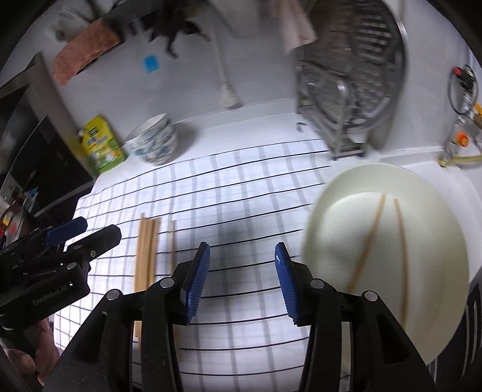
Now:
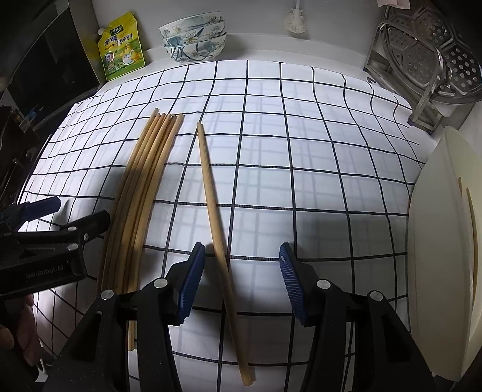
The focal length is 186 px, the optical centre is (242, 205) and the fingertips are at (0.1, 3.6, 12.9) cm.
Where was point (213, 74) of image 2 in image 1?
[171, 176]
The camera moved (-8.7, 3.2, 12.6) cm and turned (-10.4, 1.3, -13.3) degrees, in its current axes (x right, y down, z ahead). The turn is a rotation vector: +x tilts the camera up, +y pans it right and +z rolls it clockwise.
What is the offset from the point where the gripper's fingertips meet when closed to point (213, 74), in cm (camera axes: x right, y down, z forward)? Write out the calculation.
Match in image 1: (171, 176)
Lens distortion: too large to triangulate
Depth by eye ≈ 21.8 cm
Right of the camera ≈ -4.1 cm
Down from the camera ≈ -19.1 cm
From the fingertips = (right, down, depth) - fingertips = (-4.1, -19.1, 21.8) - (0.1, 3.6, 12.9) = (-4.2, -22.7, 8.9) cm
Would closing now pinch that exact spot? no
